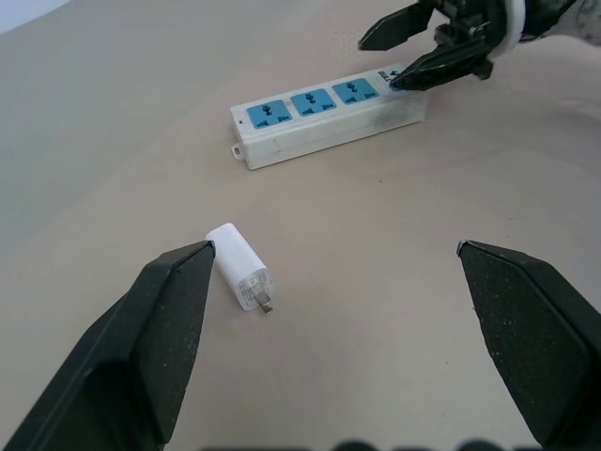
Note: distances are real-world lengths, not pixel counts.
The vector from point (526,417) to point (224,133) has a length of 32 cm.
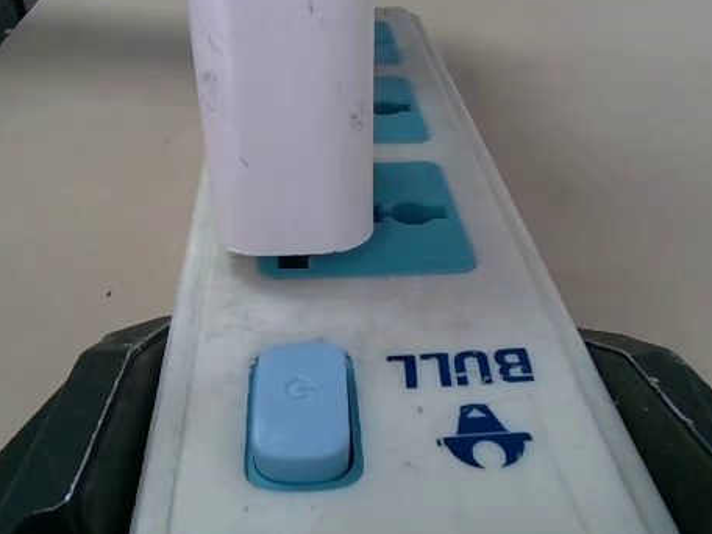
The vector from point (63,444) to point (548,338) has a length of 6 cm.
